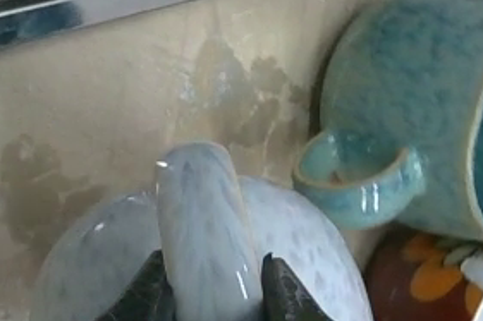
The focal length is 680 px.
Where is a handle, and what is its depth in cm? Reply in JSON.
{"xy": [332, 162], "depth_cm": 27.2}
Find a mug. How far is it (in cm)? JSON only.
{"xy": [463, 102], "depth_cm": 23.7}
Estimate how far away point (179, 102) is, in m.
0.263
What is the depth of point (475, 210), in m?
0.249
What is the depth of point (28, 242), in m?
0.243
